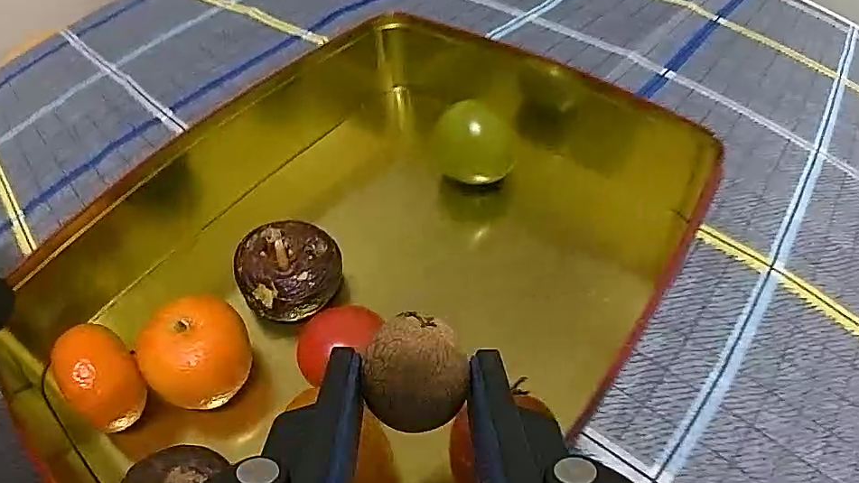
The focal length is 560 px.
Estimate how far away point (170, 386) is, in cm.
16.1
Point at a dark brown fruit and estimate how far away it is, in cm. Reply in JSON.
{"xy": [286, 270], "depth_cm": 19.1}
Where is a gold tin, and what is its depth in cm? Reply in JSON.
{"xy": [200, 189], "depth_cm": 22.5}
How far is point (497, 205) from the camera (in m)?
0.236
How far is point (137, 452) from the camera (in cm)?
16.9
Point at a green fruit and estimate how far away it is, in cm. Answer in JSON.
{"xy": [473, 143], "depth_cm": 22.2}
